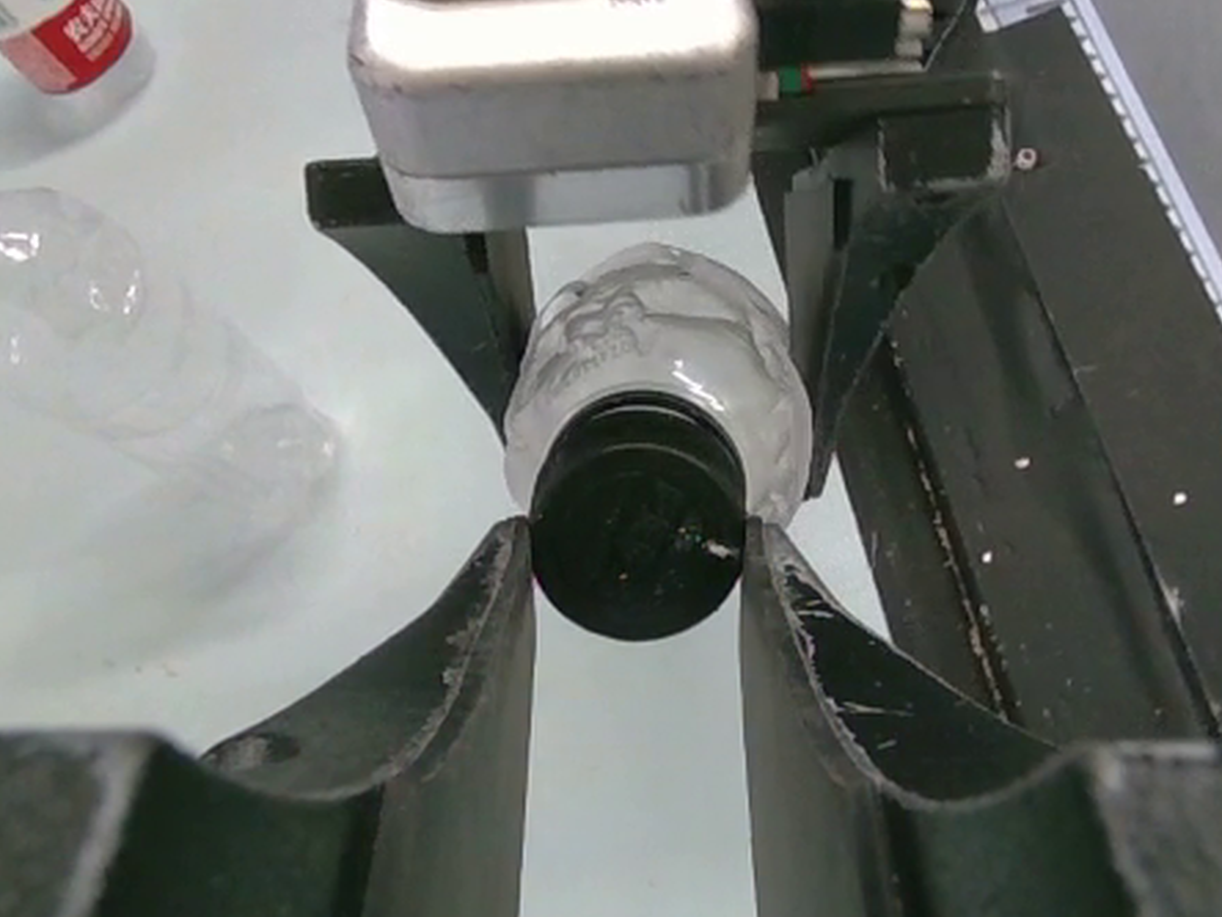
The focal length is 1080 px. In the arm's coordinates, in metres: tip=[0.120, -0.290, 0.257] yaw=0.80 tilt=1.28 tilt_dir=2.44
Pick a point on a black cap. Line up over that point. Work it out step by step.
Black cap: pixel (639, 502)
Going straight down, the gripper lands at: (805, 741)
Error right in the picture ≈ 0.001 m
Error up in the picture ≈ 0.005 m
Picture right, in the arm's axes = (cos(yaw), sin(yaw)) = (cos(0.80), sin(0.80)) = (0.697, 0.717)
Picture up, in the arm's axes = (-sin(yaw), cos(yaw)) = (-0.717, 0.697)
Move = error right × picture right + error up × picture up = 0.001 × (0.697, 0.717) + 0.005 × (-0.717, 0.697) = (-0.003, 0.004) m
Target = tip + move = (0.120, -0.290) + (-0.003, 0.004) = (0.117, -0.286) m
Length of the move = √((-0.003)² + 0.004²) = 0.005 m
Lined up already (within 0.02 m)? 0.005 < 0.02, so yes
